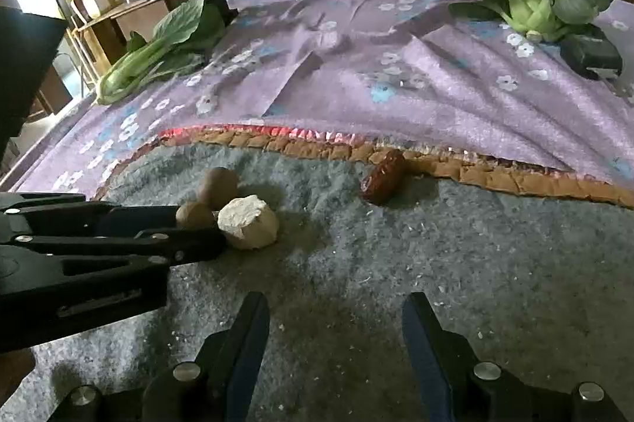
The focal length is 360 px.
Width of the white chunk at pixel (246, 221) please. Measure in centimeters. About 2.8 cm.
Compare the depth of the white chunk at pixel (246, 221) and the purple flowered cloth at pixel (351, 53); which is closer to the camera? The white chunk.
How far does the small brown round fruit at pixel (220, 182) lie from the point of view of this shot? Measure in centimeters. About 20.1 cm.
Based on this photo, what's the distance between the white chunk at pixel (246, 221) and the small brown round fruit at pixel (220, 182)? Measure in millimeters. About 39 mm.
